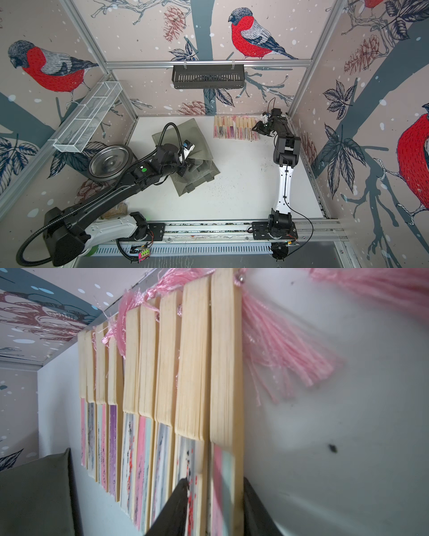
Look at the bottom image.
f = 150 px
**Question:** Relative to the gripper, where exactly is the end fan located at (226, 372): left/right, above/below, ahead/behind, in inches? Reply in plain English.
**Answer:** From the current fingertip position, the end fan located at (226, 372) is reached by moving 0.3 inches right, 2.4 inches up and 1.0 inches forward.

